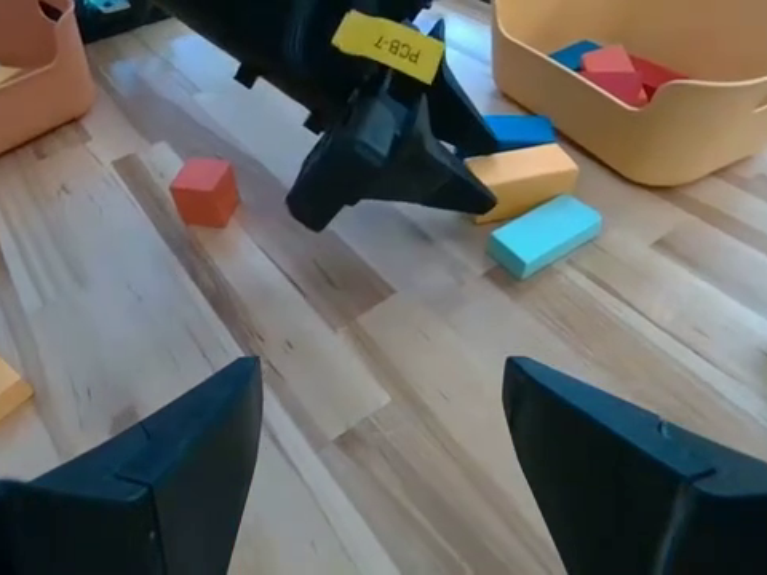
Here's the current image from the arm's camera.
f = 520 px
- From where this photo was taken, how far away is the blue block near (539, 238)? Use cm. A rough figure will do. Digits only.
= 29
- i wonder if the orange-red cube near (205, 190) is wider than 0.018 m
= Yes.
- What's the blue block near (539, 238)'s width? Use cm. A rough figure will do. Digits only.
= 3
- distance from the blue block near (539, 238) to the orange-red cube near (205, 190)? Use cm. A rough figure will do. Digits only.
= 19
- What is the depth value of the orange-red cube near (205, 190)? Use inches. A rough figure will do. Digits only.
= 12
